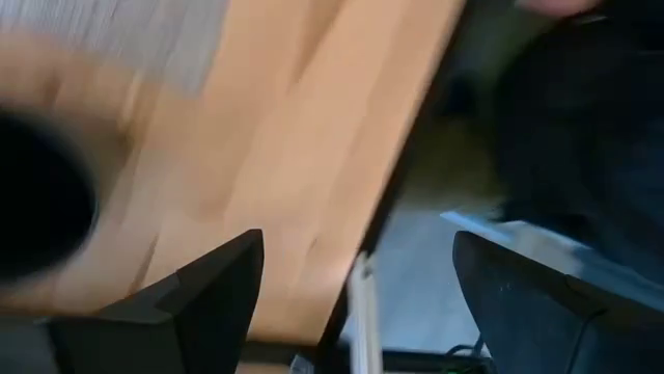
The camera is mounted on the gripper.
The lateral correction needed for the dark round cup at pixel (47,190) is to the left.
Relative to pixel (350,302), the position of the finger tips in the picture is higher.
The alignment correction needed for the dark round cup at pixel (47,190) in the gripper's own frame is 9.0 inches left and 1.2 inches down.
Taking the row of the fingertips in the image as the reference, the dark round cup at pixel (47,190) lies above it.
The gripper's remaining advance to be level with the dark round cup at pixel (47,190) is 5.4 inches.
